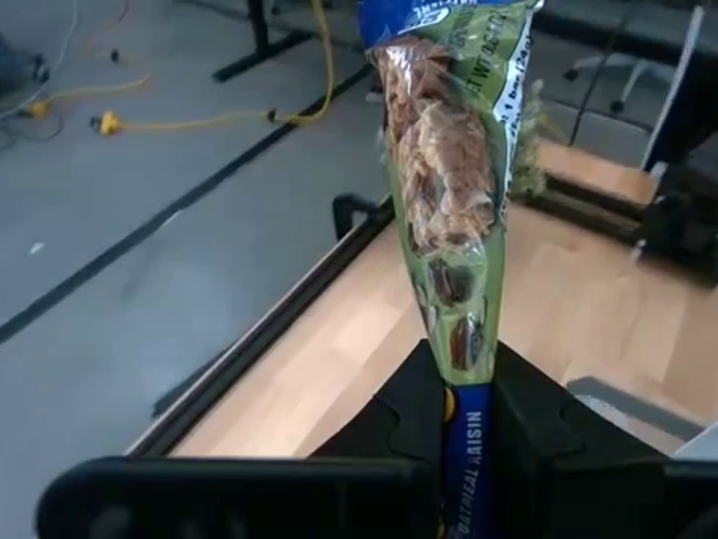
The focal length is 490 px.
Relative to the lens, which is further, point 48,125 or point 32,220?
point 48,125

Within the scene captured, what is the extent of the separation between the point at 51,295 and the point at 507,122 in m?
2.040

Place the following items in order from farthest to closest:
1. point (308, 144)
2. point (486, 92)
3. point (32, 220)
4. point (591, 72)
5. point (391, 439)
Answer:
1. point (591, 72)
2. point (308, 144)
3. point (32, 220)
4. point (486, 92)
5. point (391, 439)

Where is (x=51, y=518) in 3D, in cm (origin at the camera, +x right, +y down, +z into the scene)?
(-2.3, 1.9, 3.8)

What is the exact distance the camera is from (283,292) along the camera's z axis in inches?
68.34

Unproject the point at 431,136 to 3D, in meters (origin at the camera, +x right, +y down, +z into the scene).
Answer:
(0.013, -0.023, 0.084)

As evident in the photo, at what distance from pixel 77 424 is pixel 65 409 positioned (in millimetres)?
74

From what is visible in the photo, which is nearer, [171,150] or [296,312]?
[296,312]

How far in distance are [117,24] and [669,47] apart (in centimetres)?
378.6

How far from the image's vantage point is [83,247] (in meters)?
1.957

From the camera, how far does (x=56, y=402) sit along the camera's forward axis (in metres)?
1.480

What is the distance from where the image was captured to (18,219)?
2090 millimetres

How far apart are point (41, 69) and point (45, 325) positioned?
2092 millimetres

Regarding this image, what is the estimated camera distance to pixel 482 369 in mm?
81

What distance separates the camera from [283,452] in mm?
469

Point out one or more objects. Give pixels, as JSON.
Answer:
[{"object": "clear window", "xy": [450, 165]}]

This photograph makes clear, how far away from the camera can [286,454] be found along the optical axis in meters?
0.467

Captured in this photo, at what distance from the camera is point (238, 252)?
1.897m
